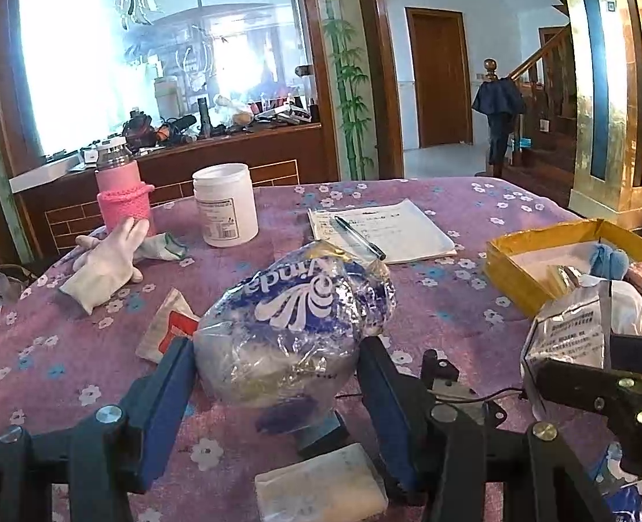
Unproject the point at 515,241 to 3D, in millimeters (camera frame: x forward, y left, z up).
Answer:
(372, -228, 21)

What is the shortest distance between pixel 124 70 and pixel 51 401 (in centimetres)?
134.3

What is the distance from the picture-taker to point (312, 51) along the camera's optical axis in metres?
1.06

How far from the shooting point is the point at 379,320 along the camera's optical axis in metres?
0.14

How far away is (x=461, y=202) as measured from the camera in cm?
59.1

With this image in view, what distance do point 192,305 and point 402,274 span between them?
0.24 m

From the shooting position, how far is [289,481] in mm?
169

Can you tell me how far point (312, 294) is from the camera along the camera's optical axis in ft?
0.40

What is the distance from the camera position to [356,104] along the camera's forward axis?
4.224ft

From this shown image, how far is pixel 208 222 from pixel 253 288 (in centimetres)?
39.5

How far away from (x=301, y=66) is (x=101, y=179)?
3.099 ft

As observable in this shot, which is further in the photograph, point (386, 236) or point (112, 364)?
point (386, 236)

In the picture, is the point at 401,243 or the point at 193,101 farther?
the point at 193,101

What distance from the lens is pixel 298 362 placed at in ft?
0.35

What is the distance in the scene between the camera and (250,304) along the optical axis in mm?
119

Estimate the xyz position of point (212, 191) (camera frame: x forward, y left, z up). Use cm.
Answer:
(46.8, 14.8, 9.6)

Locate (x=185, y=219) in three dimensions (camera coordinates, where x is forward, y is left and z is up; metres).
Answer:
(0.564, 0.225, 0.070)

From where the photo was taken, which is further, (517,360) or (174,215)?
(174,215)

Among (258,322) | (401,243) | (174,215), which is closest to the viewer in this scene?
(258,322)

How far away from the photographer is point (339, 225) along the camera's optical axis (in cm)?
52.6

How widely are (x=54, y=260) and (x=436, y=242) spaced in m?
1.29

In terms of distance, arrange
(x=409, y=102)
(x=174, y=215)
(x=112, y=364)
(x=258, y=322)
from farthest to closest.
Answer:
(x=409, y=102)
(x=174, y=215)
(x=112, y=364)
(x=258, y=322)

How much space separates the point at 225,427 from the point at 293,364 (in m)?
0.16
